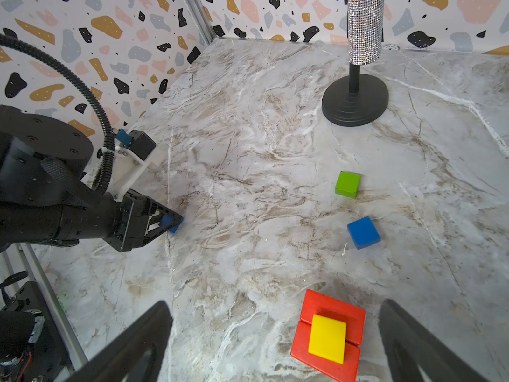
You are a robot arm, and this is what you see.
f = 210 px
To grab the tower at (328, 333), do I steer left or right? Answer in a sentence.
In this image, the tower at (328, 333) sits on the gripper's right.
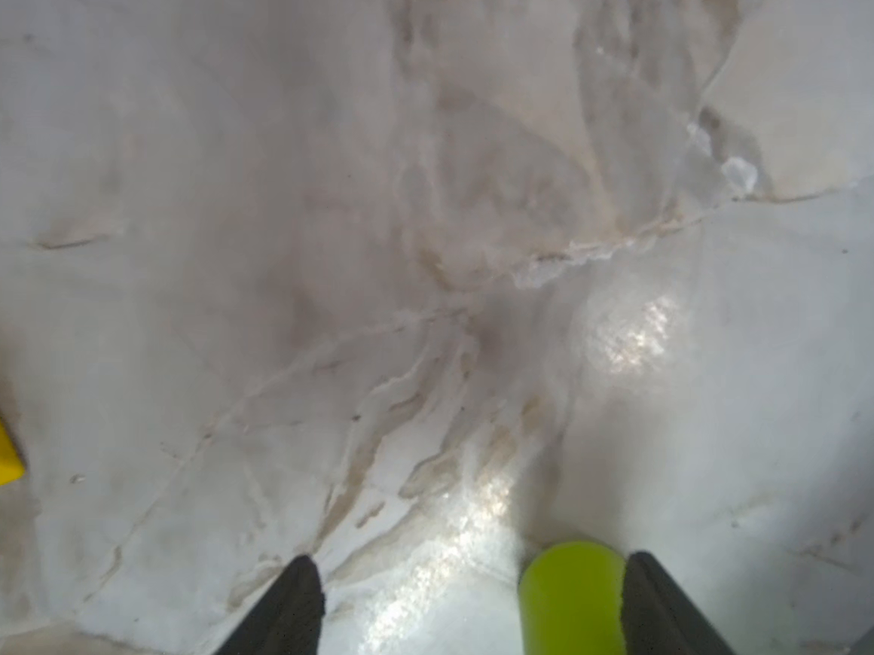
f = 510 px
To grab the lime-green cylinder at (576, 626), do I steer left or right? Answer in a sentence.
In this image, the lime-green cylinder at (576, 626) sits on the gripper's right.
